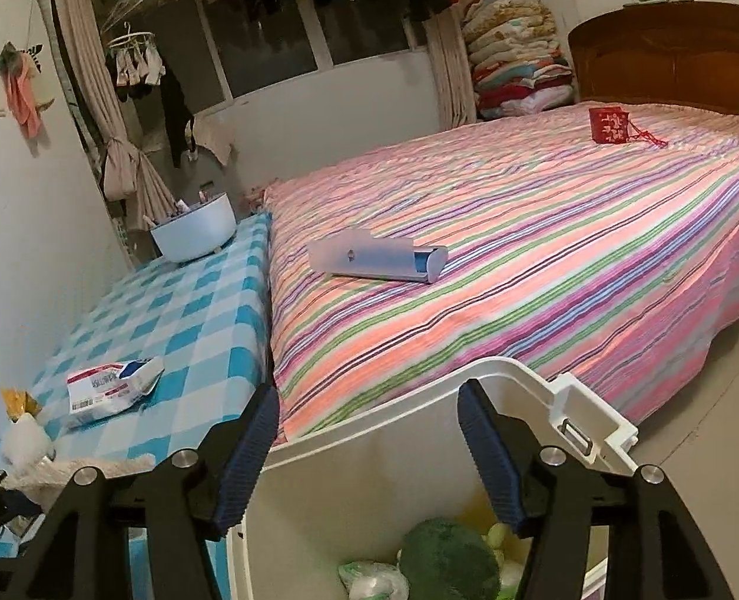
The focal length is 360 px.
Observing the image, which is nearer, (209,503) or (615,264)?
(209,503)

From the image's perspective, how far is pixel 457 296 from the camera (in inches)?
13.44

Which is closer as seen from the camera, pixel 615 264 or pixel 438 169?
pixel 615 264

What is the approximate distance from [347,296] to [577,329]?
256mm

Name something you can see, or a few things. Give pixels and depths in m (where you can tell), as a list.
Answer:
- knotted clear plastic bag [378, 595]
- bin [516, 372]: 0.231 m

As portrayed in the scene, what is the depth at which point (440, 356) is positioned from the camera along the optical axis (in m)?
0.309

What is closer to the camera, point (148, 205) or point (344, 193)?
point (344, 193)

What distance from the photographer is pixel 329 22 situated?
2.238m

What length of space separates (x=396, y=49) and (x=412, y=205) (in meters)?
2.617

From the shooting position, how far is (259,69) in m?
2.266

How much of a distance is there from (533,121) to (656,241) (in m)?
1.269

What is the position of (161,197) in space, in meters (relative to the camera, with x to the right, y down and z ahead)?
(-1.097, -0.535, 1.637)

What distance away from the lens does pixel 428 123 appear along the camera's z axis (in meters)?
2.745

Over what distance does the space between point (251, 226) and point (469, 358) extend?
768 mm

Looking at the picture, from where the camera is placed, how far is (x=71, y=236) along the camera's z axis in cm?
105.3

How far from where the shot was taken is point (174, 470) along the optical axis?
0.071 m

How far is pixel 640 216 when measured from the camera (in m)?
0.383

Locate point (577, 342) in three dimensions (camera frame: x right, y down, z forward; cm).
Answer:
(22.9, 4.7, 35.1)
